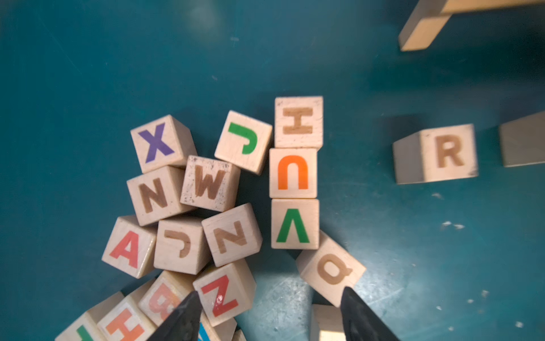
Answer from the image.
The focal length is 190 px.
between the surface at (117,265) and the surface at (52,58) which is further from camera Answer: the surface at (52,58)
what is distance between the surface at (478,143) and the surface at (52,58)
[m] Answer: 0.34 metres
Work out how far the surface at (240,183) is from the camera's viewpoint. [m] Answer: 0.15 metres
What's the z-distance of the surface at (467,88) from the camera, in m? Answer: 0.14 metres
How far would I have to move to get from the surface at (117,265) to the surface at (72,116) in a straight line, in m? Answer: 0.13 metres
The surface at (240,183) and the surface at (467,88): distance, in m? Answer: 0.18 metres
